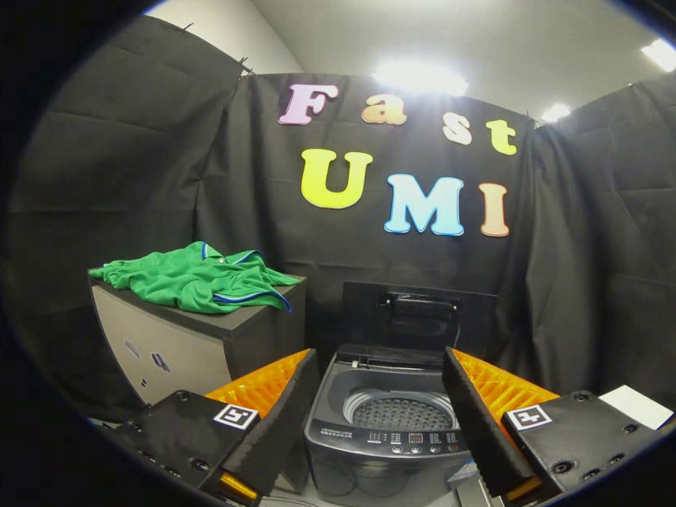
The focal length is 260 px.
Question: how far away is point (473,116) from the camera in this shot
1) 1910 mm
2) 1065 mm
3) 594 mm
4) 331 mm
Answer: 2

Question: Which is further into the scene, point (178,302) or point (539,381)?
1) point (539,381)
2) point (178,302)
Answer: 1

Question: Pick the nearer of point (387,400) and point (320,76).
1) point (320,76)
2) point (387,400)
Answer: 2

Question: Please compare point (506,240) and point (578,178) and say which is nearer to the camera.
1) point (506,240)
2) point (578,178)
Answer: 2

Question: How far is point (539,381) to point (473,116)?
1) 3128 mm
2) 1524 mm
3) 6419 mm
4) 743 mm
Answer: 2

